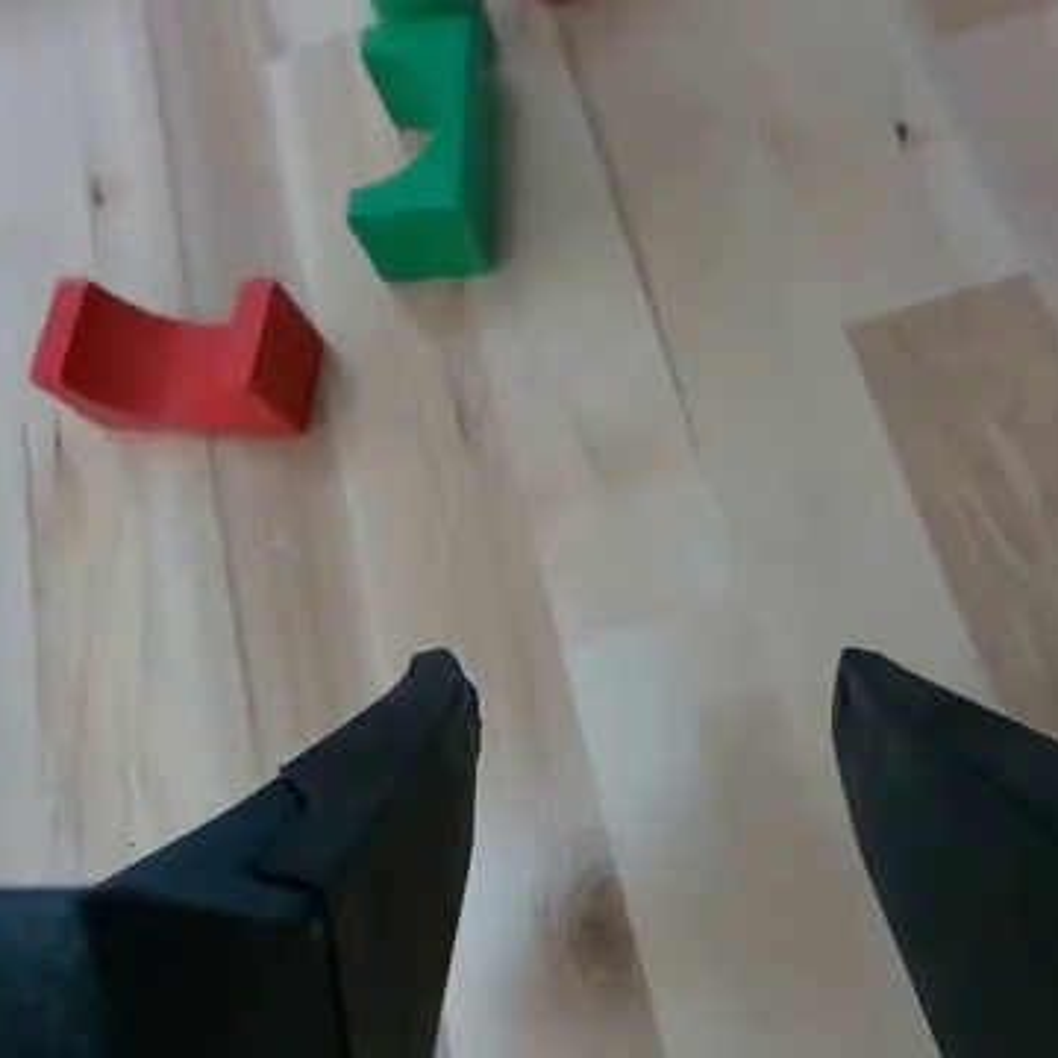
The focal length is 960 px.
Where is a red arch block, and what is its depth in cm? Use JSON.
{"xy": [151, 371], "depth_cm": 24.8}
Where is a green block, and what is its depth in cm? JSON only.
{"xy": [424, 224], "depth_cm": 23.1}
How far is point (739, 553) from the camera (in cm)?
21.9
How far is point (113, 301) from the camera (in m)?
0.245
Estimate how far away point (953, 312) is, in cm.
22.9
